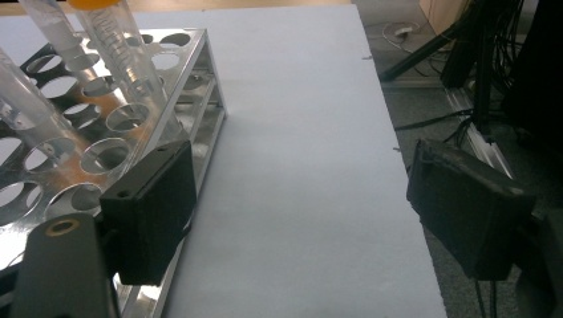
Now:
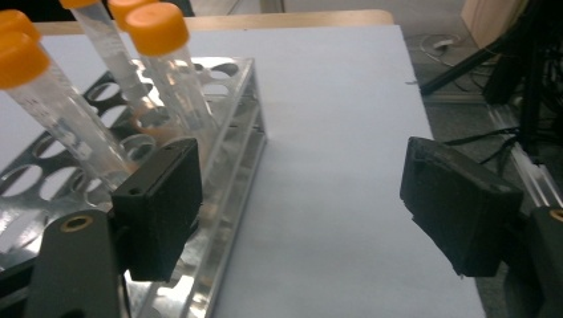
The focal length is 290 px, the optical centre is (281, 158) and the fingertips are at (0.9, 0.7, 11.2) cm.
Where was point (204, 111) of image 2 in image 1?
[153, 80]
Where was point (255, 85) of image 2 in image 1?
[210, 58]
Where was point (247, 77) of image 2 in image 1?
[199, 46]
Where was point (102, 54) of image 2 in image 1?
[41, 25]
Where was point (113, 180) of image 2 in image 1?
[57, 153]
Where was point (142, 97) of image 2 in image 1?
[87, 68]
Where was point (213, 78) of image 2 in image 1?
[163, 48]
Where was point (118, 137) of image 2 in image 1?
[60, 106]
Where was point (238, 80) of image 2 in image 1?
[189, 49]
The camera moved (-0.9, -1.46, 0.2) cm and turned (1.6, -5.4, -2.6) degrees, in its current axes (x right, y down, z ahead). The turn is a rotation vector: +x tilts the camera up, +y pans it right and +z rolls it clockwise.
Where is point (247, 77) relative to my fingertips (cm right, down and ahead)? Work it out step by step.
Match in image 1: (199, 46)
Lens distortion: small
Without the rotation = (199, 46) rotated by (-1.6, 5.4, 2.6) degrees = (233, 55)
Parallax in y = 55 - 77 = -22 px
Pixels from centre = 55 - 158 = -103 px
Depth = (focal length * move down - pixels from centre * move ahead) / parallax = (290 * (-1.46) - (-103) * 0.2) / (-22) = (-423.4 - (-20.6)) / (-22) = -402.8 / (-22) = 18.3 cm
Right of the camera = (x - centre x) * depth / focal length = (247 - 281) * 18.3 / 290 = -2.1 cm
Down from the camera = (y - centre y) * depth / focal length = (77 - 158) * 18.3 / 290 = -5.1 cm
From the fingertips = (right, down, depth) - fingertips = (-2.1, -5.1, 18.3) - (0.9, 0.7, 11.2) = (-3.0, -5.8, 7.1) cm
Is that point where the fingertips would close? no
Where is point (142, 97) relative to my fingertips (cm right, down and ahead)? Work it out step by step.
Match in image 1: (87, 68)
Lens distortion: small
Without the rotation = (87, 68) rotated by (-1.6, 5.4, 2.6) degrees = (129, 74)
Parallax in y = 74 - 97 = -23 px
Pixels from centre = 74 - 158 = -84 px
Depth = (focal length * move down - pixels from centre * move ahead) / parallax = (290 * (-1.46) - (-84) * 0.2) / (-23) = (-423.4 - (-16.8)) / (-23) = -406.6 / (-23) = 17.7 cm
Right of the camera = (x - centre x) * depth / focal length = (142 - 281) * 17.7 / 290 = -8.5 cm
Down from the camera = (y - centre y) * depth / focal length = (97 - 158) * 17.7 / 290 = -3.7 cm
From the fingertips = (right, down, depth) - fingertips = (-8.5, -3.7, 17.7) - (0.9, 0.7, 11.2) = (-9.4, -4.4, 6.5) cm
Is that point where the fingertips would close? no
